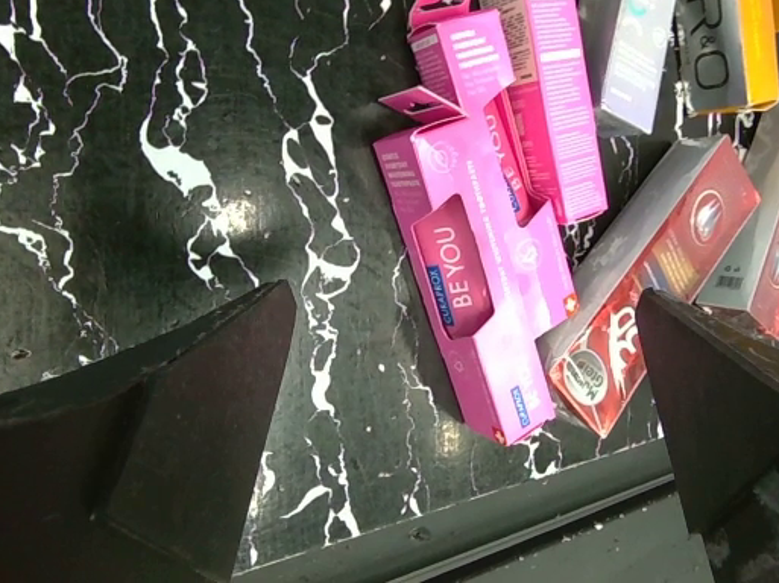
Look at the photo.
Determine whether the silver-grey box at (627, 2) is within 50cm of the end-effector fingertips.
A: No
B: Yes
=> B
